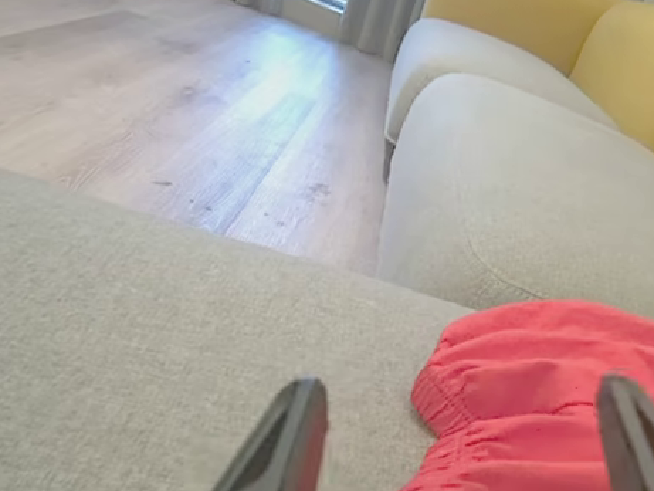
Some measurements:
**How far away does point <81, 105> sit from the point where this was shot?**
around 5.5 ft

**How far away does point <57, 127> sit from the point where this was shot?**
around 4.9 ft

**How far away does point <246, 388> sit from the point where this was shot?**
around 0.9 ft

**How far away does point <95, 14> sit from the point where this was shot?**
around 8.0 ft

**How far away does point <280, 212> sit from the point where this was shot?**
around 4.8 ft

